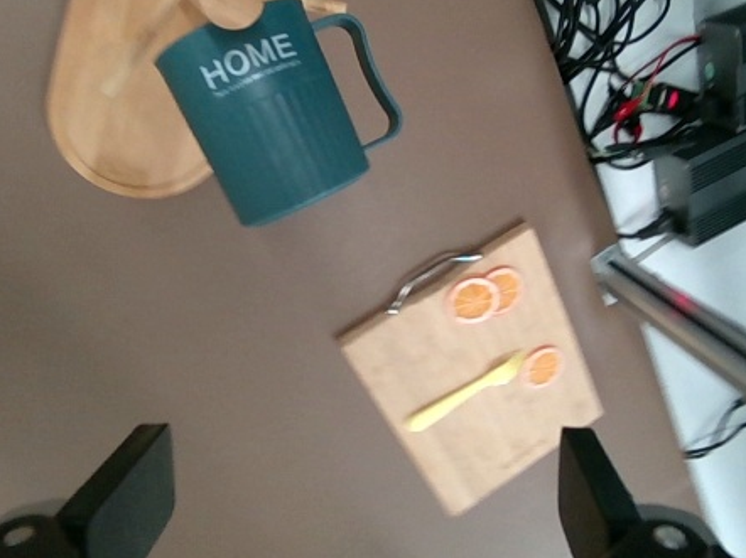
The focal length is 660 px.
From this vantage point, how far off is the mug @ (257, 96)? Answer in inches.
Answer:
12.2 in.
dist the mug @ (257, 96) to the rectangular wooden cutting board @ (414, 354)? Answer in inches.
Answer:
17.8 in.
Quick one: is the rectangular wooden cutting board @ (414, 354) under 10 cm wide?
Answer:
No.
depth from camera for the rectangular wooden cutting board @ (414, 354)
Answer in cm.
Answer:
70.5 cm.
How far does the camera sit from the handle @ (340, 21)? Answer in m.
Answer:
0.394 m.
